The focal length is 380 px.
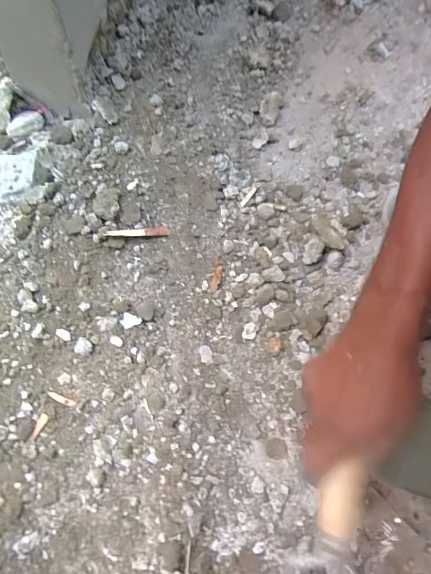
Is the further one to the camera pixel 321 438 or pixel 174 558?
pixel 174 558

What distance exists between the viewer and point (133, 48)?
59.1 cm

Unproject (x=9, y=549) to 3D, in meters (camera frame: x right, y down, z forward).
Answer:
(-0.210, 0.268, 0.391)

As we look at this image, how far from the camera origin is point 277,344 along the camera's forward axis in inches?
18.74

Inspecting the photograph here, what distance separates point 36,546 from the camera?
1.306 feet

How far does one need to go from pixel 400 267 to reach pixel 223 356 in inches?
9.74

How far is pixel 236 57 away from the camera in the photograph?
24.17 inches

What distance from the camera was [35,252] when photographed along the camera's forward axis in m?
0.51

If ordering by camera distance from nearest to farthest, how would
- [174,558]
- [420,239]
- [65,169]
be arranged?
[420,239], [174,558], [65,169]

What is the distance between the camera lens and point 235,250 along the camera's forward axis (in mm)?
519

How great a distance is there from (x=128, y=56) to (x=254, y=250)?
360 mm

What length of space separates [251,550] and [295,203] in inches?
16.85

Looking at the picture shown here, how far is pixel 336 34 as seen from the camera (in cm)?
63.5

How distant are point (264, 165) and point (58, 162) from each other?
0.29 metres

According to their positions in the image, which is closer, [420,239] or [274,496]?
[420,239]

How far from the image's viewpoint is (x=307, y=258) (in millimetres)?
513

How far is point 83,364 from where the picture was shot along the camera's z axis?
0.47m

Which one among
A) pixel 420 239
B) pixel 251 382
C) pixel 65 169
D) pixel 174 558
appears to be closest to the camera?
pixel 420 239

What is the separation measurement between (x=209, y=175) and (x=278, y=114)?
0.487 ft

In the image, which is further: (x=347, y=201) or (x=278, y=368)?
(x=347, y=201)

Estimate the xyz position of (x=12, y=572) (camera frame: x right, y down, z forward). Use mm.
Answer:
(-204, 287, 387)

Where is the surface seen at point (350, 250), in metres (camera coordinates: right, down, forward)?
(0.189, -0.051, 0.539)

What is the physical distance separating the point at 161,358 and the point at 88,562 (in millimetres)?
220
